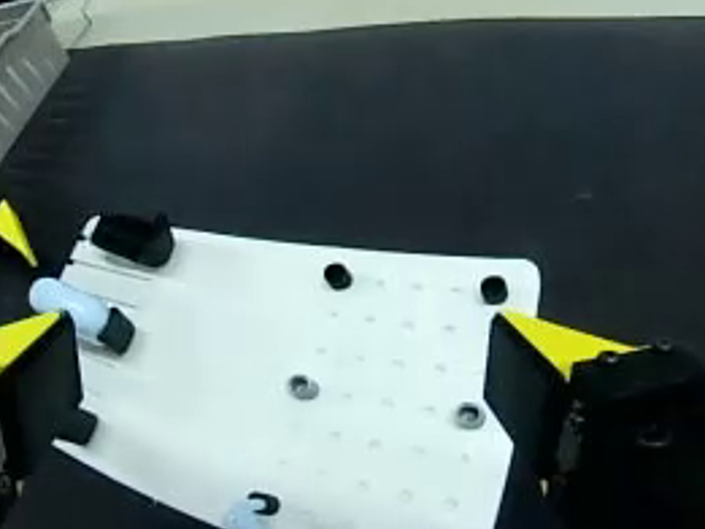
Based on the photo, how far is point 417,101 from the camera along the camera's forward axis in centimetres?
34.6

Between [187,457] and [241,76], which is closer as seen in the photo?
[187,457]

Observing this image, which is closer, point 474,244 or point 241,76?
point 474,244

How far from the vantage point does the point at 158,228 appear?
31.9 centimetres

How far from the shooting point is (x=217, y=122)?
0.394 m

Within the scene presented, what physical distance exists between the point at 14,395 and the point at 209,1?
7.118 ft

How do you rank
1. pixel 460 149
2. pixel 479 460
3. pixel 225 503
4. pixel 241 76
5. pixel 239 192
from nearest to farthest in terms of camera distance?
pixel 479 460, pixel 225 503, pixel 460 149, pixel 239 192, pixel 241 76

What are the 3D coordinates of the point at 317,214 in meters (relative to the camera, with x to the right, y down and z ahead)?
(-0.020, -0.029, 0.328)

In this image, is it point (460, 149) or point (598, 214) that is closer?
point (598, 214)

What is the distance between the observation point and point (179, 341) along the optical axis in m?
0.311

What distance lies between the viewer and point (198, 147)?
388 mm

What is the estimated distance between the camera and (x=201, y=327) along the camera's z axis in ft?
1.021

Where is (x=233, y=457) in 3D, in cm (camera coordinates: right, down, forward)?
(-5.5, 9.8, 26.9)

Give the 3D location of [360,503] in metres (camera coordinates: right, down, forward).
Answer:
(0.006, 0.109, 0.243)

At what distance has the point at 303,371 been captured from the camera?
11.13 inches

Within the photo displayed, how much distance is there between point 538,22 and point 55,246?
1.241 feet

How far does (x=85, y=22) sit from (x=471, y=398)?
2584mm

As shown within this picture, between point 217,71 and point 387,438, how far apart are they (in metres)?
0.313

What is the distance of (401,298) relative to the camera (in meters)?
0.286

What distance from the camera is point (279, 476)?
259 mm

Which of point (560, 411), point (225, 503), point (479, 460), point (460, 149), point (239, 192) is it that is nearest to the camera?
point (560, 411)

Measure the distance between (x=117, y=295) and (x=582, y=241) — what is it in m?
0.270

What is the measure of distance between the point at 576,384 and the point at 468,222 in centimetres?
21.9
